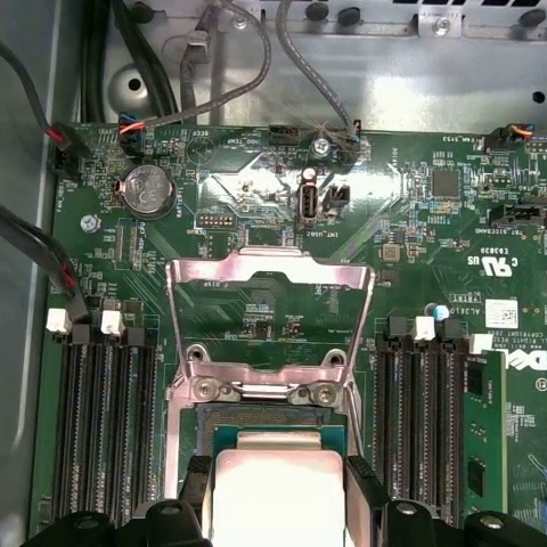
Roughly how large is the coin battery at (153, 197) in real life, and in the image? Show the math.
True span ~ 2.3 cm
Edge pixels: (130, 170), (166, 212)
Span in the image = sqrt((166 - 130)**2 + (212 - 170)**2) = 55 px
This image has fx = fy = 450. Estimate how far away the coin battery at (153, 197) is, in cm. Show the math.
Depth = focal length * true span / span in the image = 450 * 2.3 / 55 = 18.8 cm
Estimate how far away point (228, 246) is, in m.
0.184
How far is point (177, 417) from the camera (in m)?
0.176
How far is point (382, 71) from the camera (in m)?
0.206
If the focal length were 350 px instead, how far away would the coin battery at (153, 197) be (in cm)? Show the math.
Depth = focal length * true span / span in the image = 350 * 2.3 / 55 = 14.6 cm
